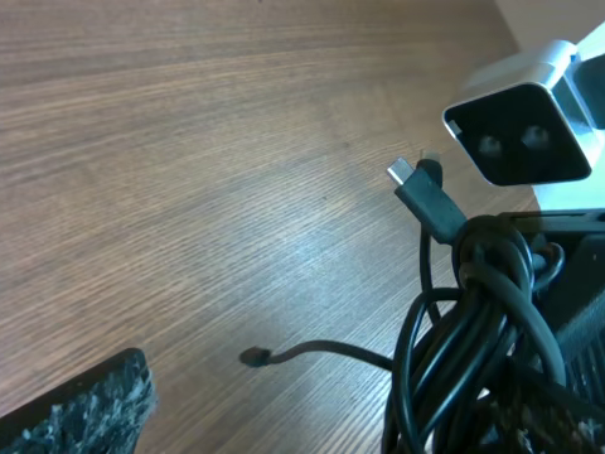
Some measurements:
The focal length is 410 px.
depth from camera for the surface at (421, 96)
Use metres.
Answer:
0.474 m.
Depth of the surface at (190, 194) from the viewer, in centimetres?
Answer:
27.2 cm.
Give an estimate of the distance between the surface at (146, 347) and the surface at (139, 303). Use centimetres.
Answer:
2.5 cm.
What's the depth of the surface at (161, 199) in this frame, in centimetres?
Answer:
26.0 cm.
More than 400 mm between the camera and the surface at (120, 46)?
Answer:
Nope.
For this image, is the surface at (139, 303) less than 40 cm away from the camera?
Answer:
Yep.
